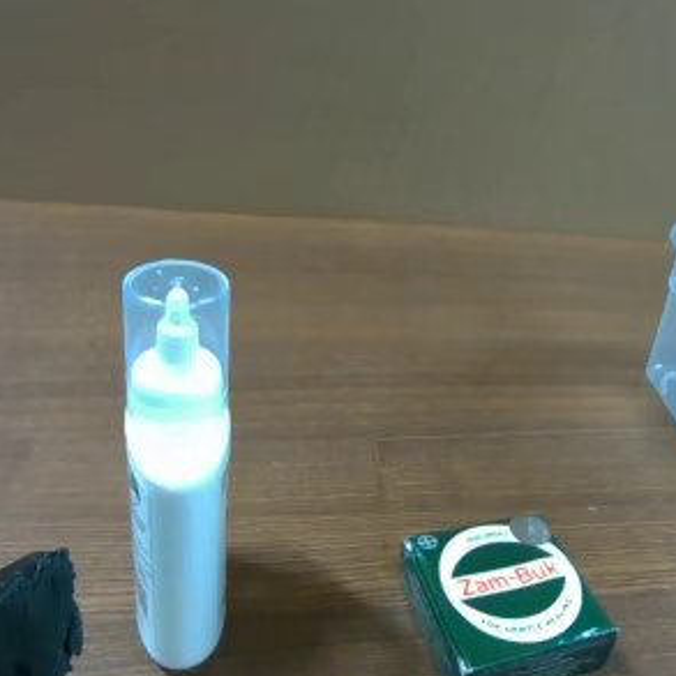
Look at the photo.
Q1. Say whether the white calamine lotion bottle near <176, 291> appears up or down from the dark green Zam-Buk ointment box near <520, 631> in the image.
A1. up

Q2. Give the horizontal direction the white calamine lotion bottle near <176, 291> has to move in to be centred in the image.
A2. right

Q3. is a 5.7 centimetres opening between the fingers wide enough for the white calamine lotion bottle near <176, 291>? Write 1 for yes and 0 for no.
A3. 1

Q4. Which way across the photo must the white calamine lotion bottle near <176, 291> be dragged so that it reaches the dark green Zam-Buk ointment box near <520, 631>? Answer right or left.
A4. right

